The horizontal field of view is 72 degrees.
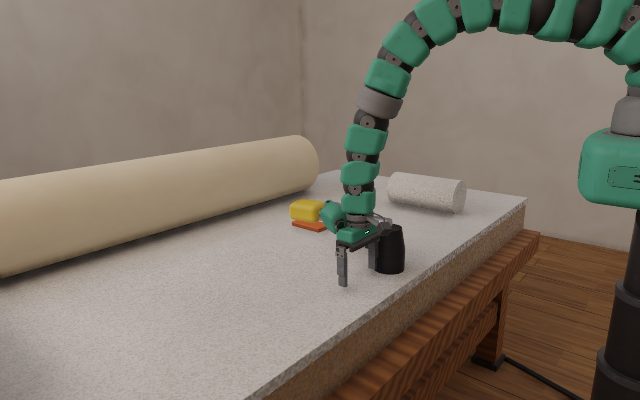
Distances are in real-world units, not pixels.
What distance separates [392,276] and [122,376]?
621 millimetres

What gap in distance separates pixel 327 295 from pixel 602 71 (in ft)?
9.683

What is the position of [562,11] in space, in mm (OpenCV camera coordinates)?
(415, -322, 751)

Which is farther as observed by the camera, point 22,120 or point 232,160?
point 22,120

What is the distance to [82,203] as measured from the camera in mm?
1135

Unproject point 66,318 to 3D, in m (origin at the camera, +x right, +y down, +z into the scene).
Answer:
(-0.523, 0.245, 0.907)

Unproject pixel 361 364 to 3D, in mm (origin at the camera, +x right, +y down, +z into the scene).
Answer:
(88, 349, 932)

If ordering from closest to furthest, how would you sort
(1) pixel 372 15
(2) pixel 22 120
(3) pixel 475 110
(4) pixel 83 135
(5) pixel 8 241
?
(5) pixel 8 241 → (2) pixel 22 120 → (4) pixel 83 135 → (3) pixel 475 110 → (1) pixel 372 15

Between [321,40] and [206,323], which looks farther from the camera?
[321,40]

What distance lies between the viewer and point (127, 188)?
1227mm

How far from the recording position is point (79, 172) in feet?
3.903

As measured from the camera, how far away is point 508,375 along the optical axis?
184.6 centimetres

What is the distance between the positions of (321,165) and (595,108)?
2.577 m

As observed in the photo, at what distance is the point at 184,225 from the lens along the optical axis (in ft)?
4.848

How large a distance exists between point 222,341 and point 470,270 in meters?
0.848

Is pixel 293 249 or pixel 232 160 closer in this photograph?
pixel 293 249

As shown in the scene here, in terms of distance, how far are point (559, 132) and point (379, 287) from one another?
2.817 m

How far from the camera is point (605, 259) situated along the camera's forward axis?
2984 millimetres

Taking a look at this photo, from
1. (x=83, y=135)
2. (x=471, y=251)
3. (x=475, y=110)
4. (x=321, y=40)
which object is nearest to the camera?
(x=471, y=251)

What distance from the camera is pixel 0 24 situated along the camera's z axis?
2.619m

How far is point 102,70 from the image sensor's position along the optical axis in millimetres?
3105

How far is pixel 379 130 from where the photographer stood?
908 millimetres

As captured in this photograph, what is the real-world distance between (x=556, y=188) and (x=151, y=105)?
10.384 ft
